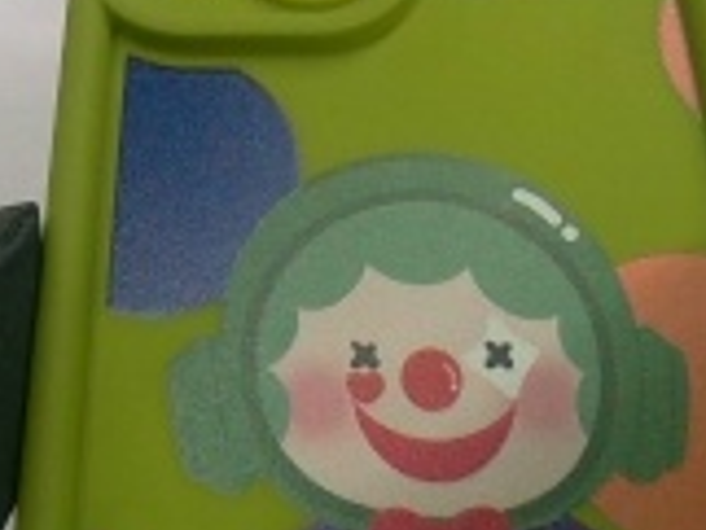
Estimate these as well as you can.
- Tell me how far into the scene the point at <103, 247> sits, measured from the camera. Answer in inches. Just the number.
= 3.4
- Find the depth of the point at <41, 422>. Answer in inches. Just the number.
= 3.2
- Estimate the distance from the camera to the point at <67, 330>. Answer in inches. Just the number.
= 3.3
- What distance separates the point at <41, 422> from the point at <164, 173> (inches)? Just the number.
= 1.0
- Tell me the distance between the camera and the point at <107, 321>. Answer in inches. Just the number.
= 3.3
- At what distance from the camera does the point at <256, 335> appear (inches)? Just the number.
= 3.3
